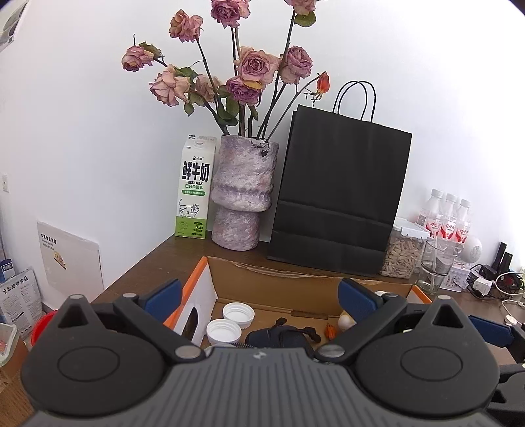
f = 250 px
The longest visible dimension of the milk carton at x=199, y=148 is 9.2in.
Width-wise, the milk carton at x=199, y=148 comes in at 2.8in.
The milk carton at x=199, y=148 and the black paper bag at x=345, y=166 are 12.2in apart.
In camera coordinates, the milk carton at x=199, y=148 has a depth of 19.9in.
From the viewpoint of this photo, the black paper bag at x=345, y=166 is 18.4in away.
